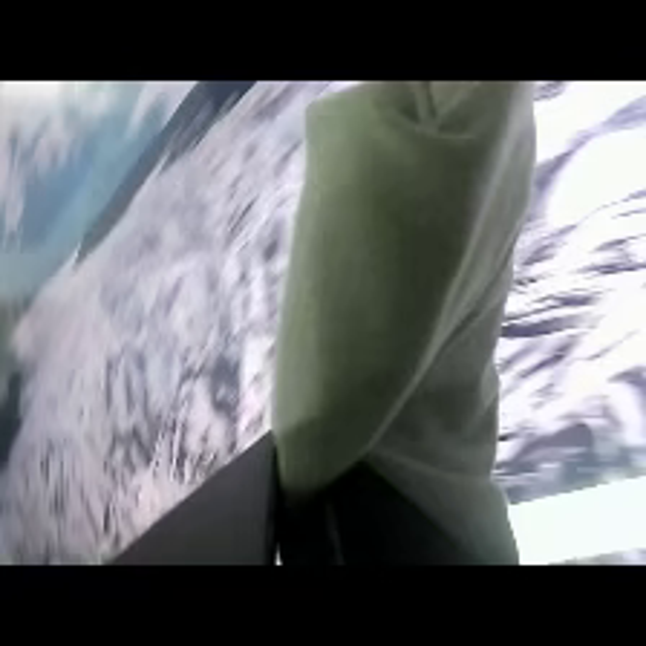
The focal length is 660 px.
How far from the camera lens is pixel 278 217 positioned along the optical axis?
493mm

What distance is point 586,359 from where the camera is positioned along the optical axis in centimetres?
34.8

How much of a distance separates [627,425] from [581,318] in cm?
5.9

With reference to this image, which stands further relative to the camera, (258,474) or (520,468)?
(520,468)

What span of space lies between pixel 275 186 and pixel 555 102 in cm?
20.9

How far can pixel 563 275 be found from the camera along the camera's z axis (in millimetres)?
351

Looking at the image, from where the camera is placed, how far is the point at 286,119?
0.479 m

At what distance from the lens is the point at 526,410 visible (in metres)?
0.377

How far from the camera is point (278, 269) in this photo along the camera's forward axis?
50.2cm

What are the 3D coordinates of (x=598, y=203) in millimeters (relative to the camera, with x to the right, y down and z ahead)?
(160, -78, 335)

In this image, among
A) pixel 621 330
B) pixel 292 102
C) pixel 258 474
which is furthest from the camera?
pixel 292 102

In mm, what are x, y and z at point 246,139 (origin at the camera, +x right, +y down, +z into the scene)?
(-27, -169, 512)

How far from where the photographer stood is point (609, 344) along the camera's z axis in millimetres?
339

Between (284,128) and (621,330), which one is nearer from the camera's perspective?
(621,330)

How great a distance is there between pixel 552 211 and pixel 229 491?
29.3cm

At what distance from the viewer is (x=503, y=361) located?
0.383m

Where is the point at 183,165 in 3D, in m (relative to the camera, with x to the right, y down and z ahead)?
(-0.085, -0.166, 0.571)

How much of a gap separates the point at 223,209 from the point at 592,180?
291mm

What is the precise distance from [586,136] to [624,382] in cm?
12.5

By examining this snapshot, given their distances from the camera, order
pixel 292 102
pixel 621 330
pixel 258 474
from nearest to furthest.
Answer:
pixel 258 474
pixel 621 330
pixel 292 102

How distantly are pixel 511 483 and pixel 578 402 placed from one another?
6.5 cm

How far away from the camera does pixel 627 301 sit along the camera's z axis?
1.083 feet

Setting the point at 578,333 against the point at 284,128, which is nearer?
the point at 578,333
